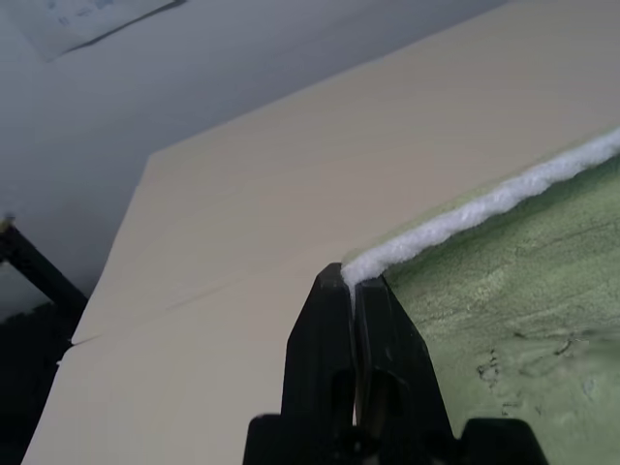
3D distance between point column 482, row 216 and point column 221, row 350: 29.5 cm
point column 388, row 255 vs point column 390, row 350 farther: point column 388, row 255
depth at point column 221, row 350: 35.0 cm
